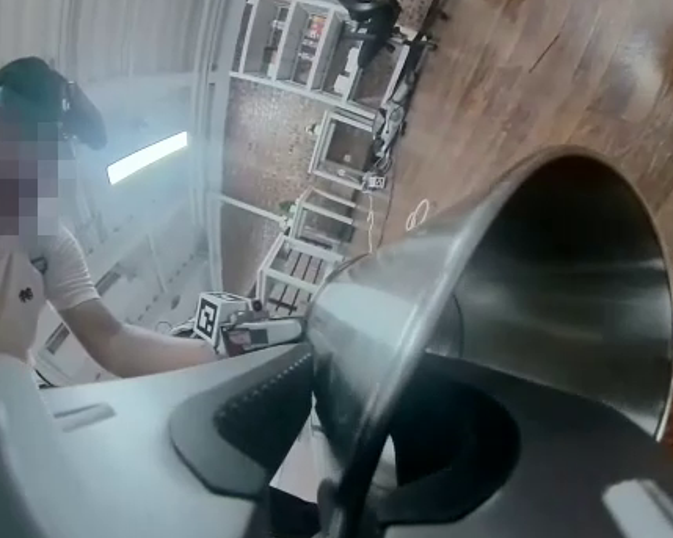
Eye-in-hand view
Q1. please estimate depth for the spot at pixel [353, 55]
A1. 1.667 metres

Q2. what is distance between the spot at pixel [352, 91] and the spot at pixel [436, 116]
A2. 1.773 metres

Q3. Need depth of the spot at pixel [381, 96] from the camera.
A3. 2.142 metres

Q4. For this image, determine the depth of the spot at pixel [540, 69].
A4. 0.227 metres

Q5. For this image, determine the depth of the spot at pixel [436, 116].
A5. 0.719 metres

